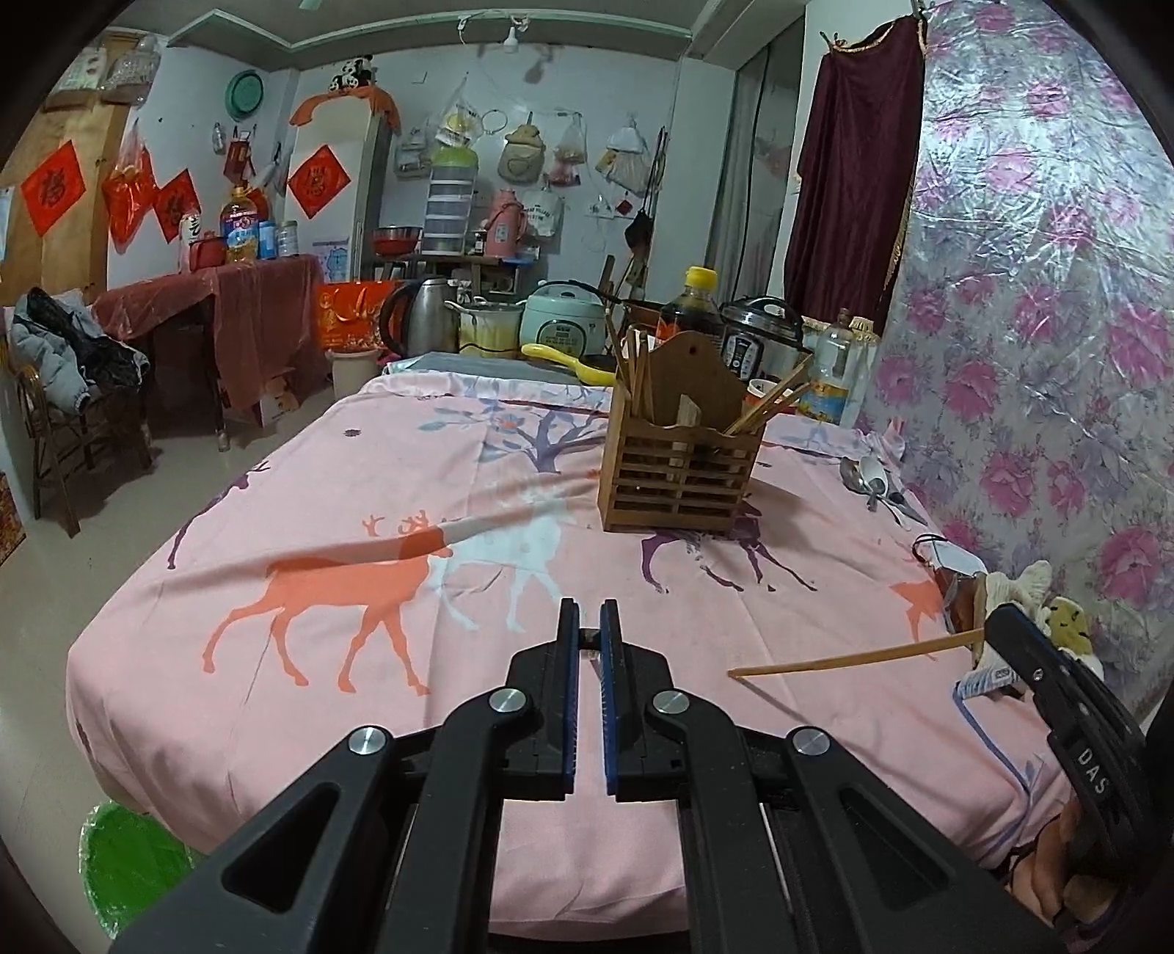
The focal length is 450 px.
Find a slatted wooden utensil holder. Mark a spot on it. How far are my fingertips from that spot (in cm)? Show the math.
Where the fingertips would meet: at (588, 617), depth ≈ 13.1 cm
Slatted wooden utensil holder: at (670, 475), depth ≈ 43.8 cm
Forward = object depth - fingertip depth = 43.8 - 13.1 = 30.7 cm
Right of the fingertips ≈ 7.9 cm
Down from the fingertips ≈ -5.9 cm
Straight-line distance = √(forward² + right² + down²) = √(30.7² + 7.9² + (-5.9)²) = 32.2 cm
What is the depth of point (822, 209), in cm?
97.5
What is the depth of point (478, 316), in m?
1.02
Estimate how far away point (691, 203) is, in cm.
202.0
